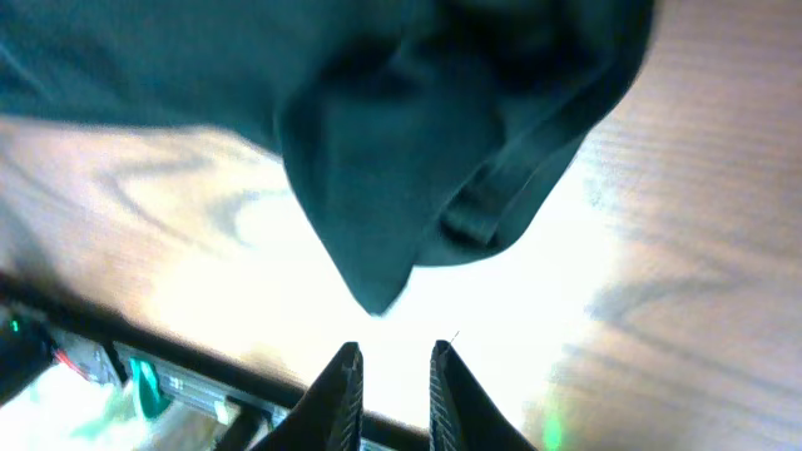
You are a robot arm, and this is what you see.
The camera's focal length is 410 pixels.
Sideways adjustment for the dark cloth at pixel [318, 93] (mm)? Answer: 33 mm left
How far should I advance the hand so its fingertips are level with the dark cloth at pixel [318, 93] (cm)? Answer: 10.3 cm
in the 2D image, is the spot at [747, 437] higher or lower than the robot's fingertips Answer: lower
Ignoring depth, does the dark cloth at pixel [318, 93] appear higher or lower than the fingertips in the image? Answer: higher
